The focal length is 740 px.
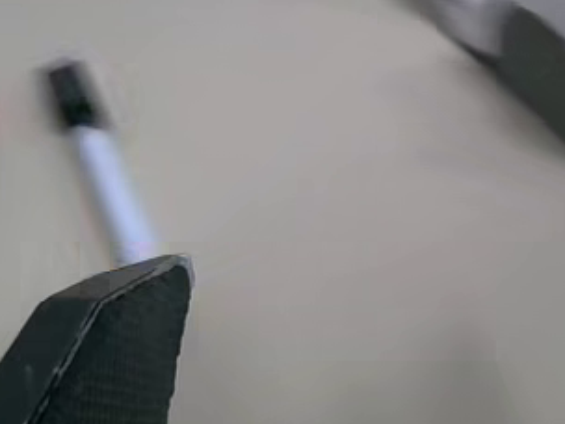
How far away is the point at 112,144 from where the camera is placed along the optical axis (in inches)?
8.98

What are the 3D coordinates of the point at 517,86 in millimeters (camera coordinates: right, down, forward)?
(75, -40, 227)

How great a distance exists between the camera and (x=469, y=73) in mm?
235

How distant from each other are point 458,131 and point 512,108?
0.065 feet

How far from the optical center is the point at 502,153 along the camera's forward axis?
210 mm

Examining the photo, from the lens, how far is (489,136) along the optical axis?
215mm

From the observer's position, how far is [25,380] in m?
0.068

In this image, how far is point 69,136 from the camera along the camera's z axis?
0.233 metres

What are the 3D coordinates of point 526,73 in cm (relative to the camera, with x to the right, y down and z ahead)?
(7.6, -4.3, 22.0)

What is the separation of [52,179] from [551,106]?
5.84 inches

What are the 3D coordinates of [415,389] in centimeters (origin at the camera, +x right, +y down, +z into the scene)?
(2.9, 3.8, 15.6)

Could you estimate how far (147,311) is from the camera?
0.290 feet

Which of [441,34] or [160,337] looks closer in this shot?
[160,337]

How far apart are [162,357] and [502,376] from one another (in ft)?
0.301

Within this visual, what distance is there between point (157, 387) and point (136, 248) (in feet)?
0.370

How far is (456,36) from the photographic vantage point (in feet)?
0.813

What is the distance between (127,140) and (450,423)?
0.131m

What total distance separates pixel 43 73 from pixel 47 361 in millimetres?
203

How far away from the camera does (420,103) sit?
0.751 feet
